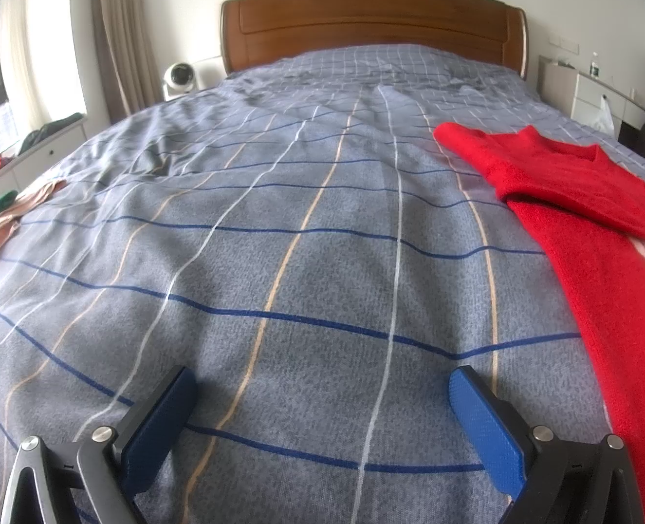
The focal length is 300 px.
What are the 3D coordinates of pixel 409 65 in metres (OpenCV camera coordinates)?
(0.345, -0.792, 0.982)

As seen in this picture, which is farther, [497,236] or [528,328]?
[497,236]

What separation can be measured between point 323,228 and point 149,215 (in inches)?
4.51

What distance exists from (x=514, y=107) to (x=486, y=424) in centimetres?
79.5

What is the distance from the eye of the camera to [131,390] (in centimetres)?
7.9

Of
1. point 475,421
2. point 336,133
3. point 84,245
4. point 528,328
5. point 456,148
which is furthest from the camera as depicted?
point 336,133

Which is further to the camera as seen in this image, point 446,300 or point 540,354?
point 446,300

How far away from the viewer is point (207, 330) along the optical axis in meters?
0.098

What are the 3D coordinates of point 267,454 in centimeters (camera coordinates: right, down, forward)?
(-1.5, 5.0, 6.6)

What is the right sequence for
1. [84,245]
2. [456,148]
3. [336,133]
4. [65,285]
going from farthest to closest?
1. [336,133]
2. [456,148]
3. [84,245]
4. [65,285]

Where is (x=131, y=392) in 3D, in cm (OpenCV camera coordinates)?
(-6.4, 4.2, 7.8)

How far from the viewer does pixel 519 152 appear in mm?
251

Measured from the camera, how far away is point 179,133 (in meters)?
0.352

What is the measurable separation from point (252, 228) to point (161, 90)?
2252 mm

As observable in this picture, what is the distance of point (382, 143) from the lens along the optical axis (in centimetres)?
24.7

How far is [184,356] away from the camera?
90 mm

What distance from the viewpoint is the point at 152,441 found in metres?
0.058

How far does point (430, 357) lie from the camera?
0.087m

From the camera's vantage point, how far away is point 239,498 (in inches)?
2.22

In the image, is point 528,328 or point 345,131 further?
point 345,131

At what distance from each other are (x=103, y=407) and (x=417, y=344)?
10.9cm

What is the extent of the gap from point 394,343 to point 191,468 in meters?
0.073

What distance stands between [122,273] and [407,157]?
8.39 inches
